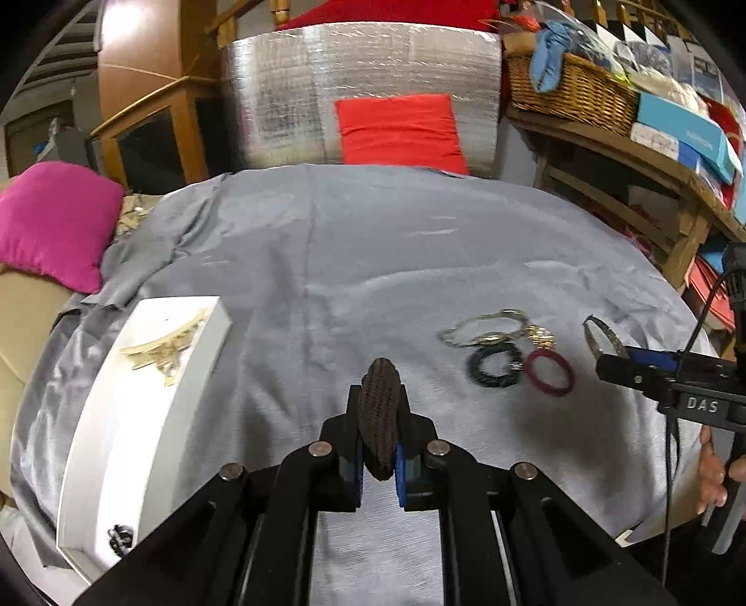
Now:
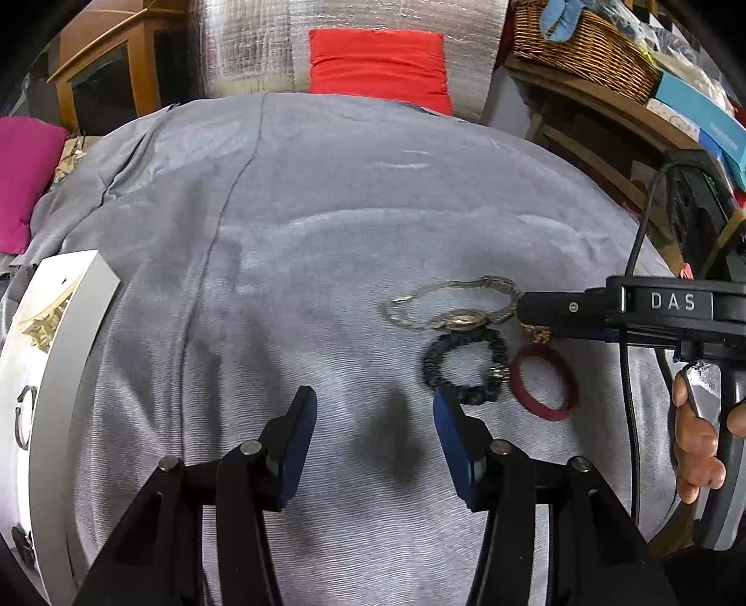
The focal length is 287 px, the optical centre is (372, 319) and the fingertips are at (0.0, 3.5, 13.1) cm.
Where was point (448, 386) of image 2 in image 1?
[485, 377]
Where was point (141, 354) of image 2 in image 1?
[270, 372]
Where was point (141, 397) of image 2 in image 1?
[275, 399]
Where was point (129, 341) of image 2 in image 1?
[259, 364]
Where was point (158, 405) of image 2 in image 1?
[291, 404]
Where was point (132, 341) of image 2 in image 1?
[261, 364]
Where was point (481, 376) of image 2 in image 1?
[506, 370]
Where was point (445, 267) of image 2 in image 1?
[476, 306]
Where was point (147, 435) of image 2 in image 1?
[282, 424]
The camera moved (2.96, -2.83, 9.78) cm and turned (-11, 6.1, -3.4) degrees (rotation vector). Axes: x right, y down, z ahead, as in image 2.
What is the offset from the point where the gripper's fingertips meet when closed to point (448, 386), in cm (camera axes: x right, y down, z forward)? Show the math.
Match in image 1: (485, 377)
Lens distortion: small
Corrected for the turn = (485, 377) rotated by (11, -6.1, 3.4) degrees = (447, 325)
Parallax in y = 325 − 386 = -61 px
Pixels from centre = 325 − 319 = 6 px
Depth = (focal length × move down − pixels from centre × move ahead) ÷ parallax = (287 × (-2.83) − 6 × 9.78) ÷ (-61) = (-812.21 − 58.68) ÷ (-61) = -870.89 ÷ (-61) = 14.3 cm
Right of the camera ≈ 3.9 cm
Down from the camera ≈ 3.5 cm
Offset = (right, down, depth) − fingertips = (3.9, 3.5, 14.3) − (0.0, 3.5, 13.1) = (3.9, 0.0, 1.2) cm
Would closing now pinch that exact spot? maybe
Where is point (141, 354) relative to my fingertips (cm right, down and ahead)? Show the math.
Match in image 1: (270, 372)
Lens distortion: too large to triangulate
Estimated depth ≈ 14.3 cm
Right of the camera ≈ -15.2 cm
Down from the camera ≈ 2.3 cm
Offset = (right, down, depth) − fingertips = (-15.2, 2.3, 14.3) − (0.0, 3.5, 13.1) = (-15.2, -1.2, 1.2) cm
Would closing now pinch that exact spot? no
